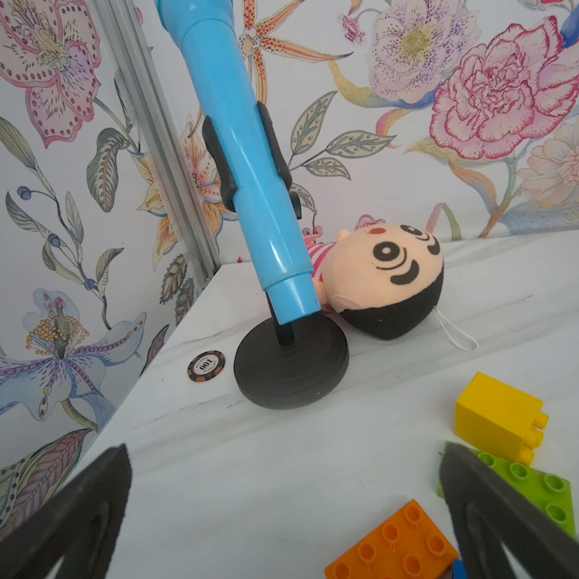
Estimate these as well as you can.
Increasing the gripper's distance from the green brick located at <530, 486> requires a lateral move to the left.
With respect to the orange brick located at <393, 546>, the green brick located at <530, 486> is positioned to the right in the frame.
